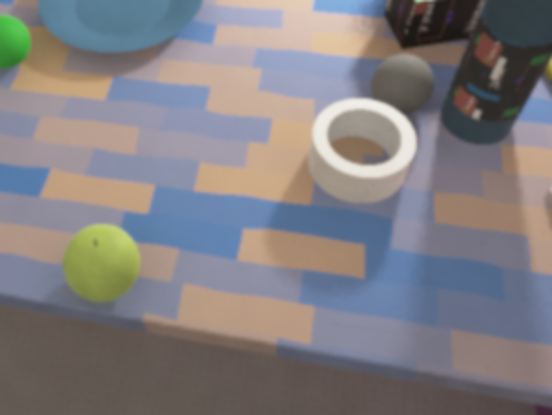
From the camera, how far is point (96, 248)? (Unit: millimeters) 607
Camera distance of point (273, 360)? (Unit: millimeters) 1325
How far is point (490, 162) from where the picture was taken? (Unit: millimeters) 778
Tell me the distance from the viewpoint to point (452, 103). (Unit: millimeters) 772
